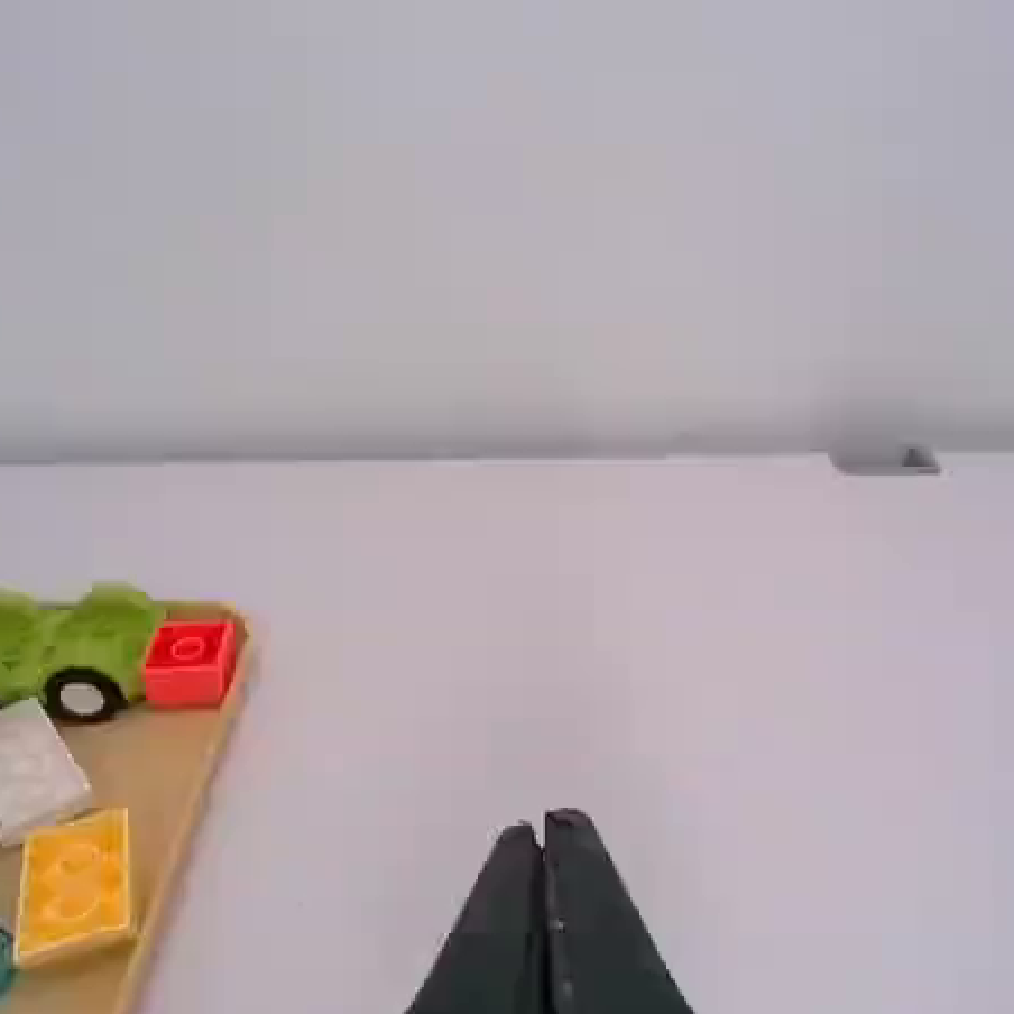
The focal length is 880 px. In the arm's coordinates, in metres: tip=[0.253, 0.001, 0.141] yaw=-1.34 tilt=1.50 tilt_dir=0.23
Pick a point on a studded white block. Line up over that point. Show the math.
Studded white block: pixel (28, 770)
Where the gripper would land: below the picture
Gap right in the picture ≈ -0.193 m
Gap up in the picture ≈ 0.172 m
Picture right, in the arm's axes = (cos(yaw), sin(yaw)) = (cos(-1.34), sin(-1.34)) = (0.229, -0.973)
Picture up, in the arm's axes = (-sin(yaw), cos(yaw)) = (0.973, 0.229)
Move = gap right × picture right + gap up × picture up = -0.193 × (0.229, -0.973) + 0.172 × (0.973, 0.229) = (0.123, 0.227) m
Target = tip + move = (0.253, 0.001) + (0.123, 0.227) = (0.376, 0.228) m
Distance to move = √(0.123² + 0.227²) = 0.258 m
Lined up to begin with (within 0.02 m)? 0.258 ≥ 0.02, so no
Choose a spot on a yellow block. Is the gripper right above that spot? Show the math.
Yellow block: pixel (75, 887)
Where the gripper would land: below the picture
Gap right in the picture ≈ -0.147 m
Gap up in the picture ≈ 0.116 m
Picture right, in the arm's axes = (cos(yaw), sin(yaw)) = (cos(-1.34), sin(-1.34)) = (0.229, -0.973)
Picture up, in the arm's axes = (-sin(yaw), cos(yaw)) = (0.973, 0.229)
Move = gap right × picture right + gap up × picture up = -0.147 × (0.229, -0.973) + 0.116 × (0.973, 0.229) = (0.079, 0.170) m
Target = tip + move = (0.253, 0.001) + (0.079, 0.170) = (0.332, 0.171) m
Distance to move = √(0.079² + 0.170²) = 0.187 m
Lined up (within 0.02 m)? 0.187 ≥ 0.02, so no
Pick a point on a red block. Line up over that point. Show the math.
Red block: pixel (189, 660)
Where the gripper would land: below the picture
Gap right in the picture ≈ -0.148 m
Gap up in the picture ≈ 0.226 m
Picture right, in the arm's axes = (cos(yaw), sin(yaw)) = (cos(-1.34), sin(-1.34)) = (0.229, -0.973)
Picture up, in the arm's axes = (-sin(yaw), cos(yaw)) = (0.973, 0.229)
Move = gap right × picture right + gap up × picture up = -0.148 × (0.229, -0.973) + 0.226 × (0.973, 0.229) = (0.186, 0.196) m
Target = tip + move = (0.253, 0.001) + (0.186, 0.196) = (0.439, 0.197) m
Distance to move = √(0.186² + 0.196²) = 0.270 m
Lined up to begin with (within 0.02 m)? 0.270 ≥ 0.02, so no
